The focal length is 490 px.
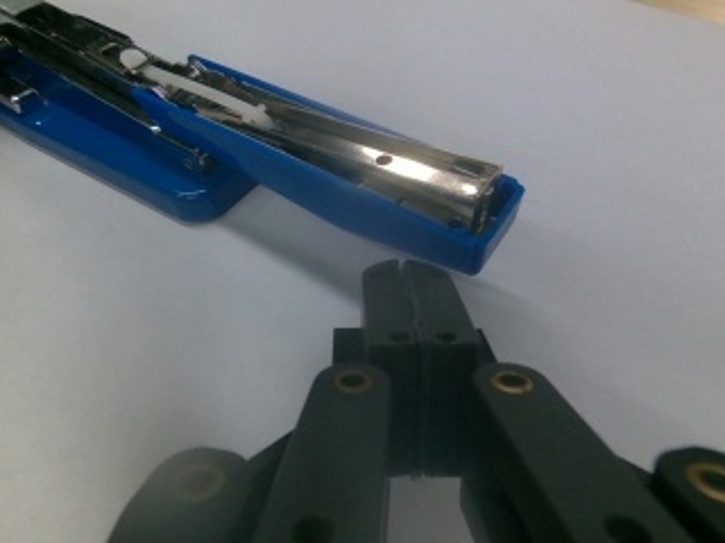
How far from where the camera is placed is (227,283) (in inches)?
5.55

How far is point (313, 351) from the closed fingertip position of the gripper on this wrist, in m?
0.029

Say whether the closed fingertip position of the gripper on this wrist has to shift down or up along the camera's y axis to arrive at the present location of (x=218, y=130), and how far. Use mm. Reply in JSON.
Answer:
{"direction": "up", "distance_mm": 45}

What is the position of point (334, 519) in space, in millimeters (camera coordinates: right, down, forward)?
(-3, 23, 46)

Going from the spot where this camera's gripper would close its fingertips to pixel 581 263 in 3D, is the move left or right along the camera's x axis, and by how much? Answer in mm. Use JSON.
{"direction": "right", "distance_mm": 57}

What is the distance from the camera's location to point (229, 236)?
0.151 metres

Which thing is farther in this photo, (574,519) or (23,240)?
(23,240)

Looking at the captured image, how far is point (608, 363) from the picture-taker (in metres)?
0.126

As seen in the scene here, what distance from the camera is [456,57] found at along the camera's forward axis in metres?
0.214

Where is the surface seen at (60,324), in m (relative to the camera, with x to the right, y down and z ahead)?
(-0.082, 0.015, 0.133)

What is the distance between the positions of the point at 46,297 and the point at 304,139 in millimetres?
86

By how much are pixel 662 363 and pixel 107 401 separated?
140mm

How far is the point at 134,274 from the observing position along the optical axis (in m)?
0.143

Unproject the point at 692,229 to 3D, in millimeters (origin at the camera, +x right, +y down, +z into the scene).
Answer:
(103, -13, 154)

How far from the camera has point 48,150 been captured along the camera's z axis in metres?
0.173

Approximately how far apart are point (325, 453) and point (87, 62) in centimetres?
16.1

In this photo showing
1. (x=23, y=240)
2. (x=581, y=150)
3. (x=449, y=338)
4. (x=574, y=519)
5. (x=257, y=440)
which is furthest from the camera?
(x=581, y=150)

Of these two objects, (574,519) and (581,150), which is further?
(581,150)

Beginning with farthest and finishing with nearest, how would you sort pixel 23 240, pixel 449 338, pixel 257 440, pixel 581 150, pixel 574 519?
pixel 581 150, pixel 23 240, pixel 257 440, pixel 449 338, pixel 574 519

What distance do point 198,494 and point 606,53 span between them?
239 millimetres

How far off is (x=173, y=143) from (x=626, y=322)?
14.1cm

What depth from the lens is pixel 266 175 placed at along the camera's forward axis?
135 millimetres

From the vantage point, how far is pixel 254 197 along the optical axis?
162 mm

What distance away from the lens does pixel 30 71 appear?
0.572ft

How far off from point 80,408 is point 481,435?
101 millimetres

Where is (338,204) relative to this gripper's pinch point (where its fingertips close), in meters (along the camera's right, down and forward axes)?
(-0.014, -0.023, 0.011)
